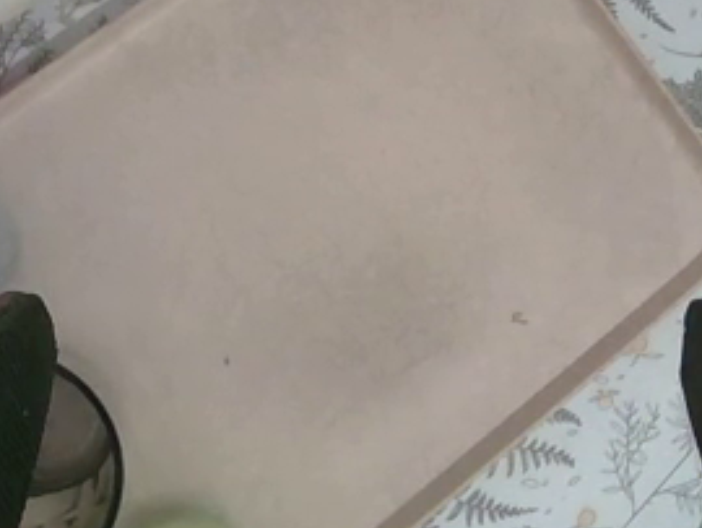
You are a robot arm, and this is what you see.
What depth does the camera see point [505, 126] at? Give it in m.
0.498
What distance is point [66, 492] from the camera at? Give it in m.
0.452
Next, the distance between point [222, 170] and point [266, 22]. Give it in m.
0.074
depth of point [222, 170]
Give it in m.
0.476
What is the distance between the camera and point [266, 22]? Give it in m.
0.480
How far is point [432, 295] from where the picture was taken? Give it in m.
0.491
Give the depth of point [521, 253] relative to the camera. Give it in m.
0.498
